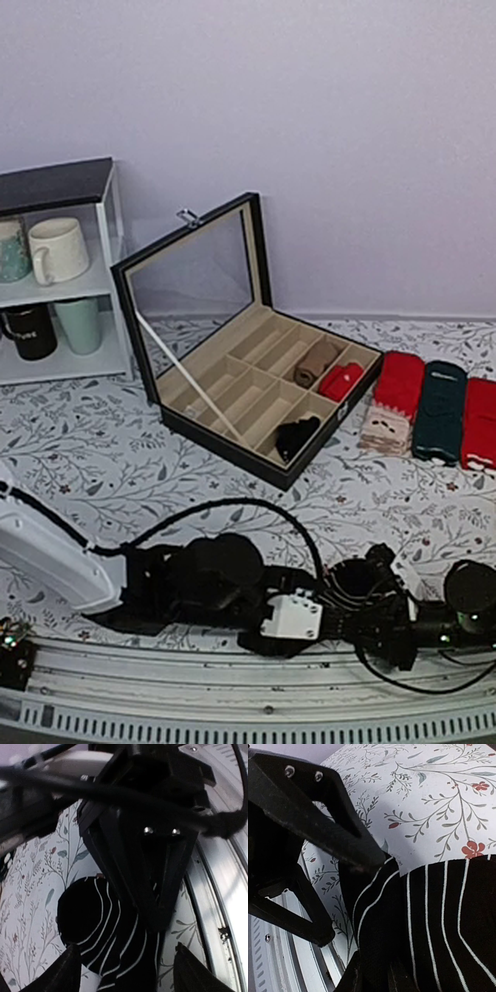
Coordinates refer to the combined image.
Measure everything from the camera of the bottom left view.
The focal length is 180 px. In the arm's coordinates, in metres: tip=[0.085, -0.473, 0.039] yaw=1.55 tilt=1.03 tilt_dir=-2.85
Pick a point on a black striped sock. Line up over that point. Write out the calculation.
Black striped sock: at (92, 922)
Going straight down, the gripper lands at: (135, 954)
Error right in the picture ≈ -0.049 m
Error up in the picture ≈ 0.028 m
Picture right, in the arm's axes = (cos(yaw), sin(yaw)) = (cos(1.55), sin(1.55)) = (0.021, 1.000)
Picture up, in the arm's axes = (-sin(yaw), cos(yaw)) = (-1.000, 0.021)
Move = error right · picture right + error up · picture up = -0.049 · (0.021, 1.000) + 0.028 · (-1.000, 0.021) = (-0.029, -0.048) m
Target = tip + move = (0.085, -0.473) + (-0.029, -0.048) = (0.056, -0.521) m
Distance to move = √((-0.029)² + (-0.048)²) = 0.056 m
Lined up before the move (within 0.02 m)? 0.056 ≥ 0.02, so no
